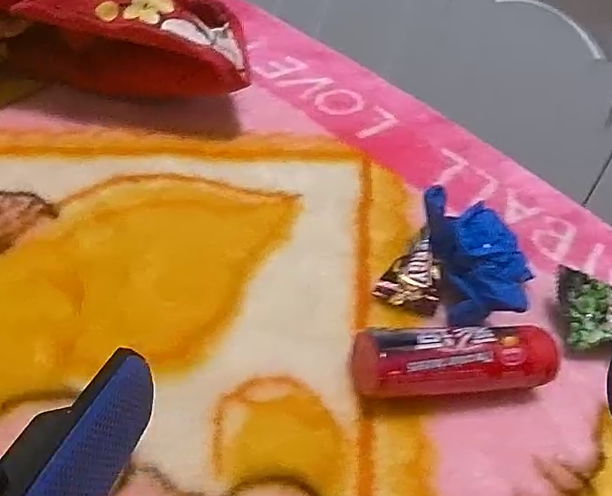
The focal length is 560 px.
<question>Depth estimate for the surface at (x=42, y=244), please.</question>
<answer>The surface at (x=42, y=244) sits about 25.3 cm away.</answer>
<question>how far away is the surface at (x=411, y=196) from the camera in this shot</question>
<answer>I'd estimate 34.9 cm.</answer>
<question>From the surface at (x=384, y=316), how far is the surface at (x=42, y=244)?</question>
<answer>Close to 17.2 cm.</answer>
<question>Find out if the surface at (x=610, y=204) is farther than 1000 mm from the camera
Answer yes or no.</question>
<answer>No.</answer>
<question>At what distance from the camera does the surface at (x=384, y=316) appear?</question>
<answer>Around 26.8 cm.</answer>
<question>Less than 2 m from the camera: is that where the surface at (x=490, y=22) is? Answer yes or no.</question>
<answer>Yes.</answer>
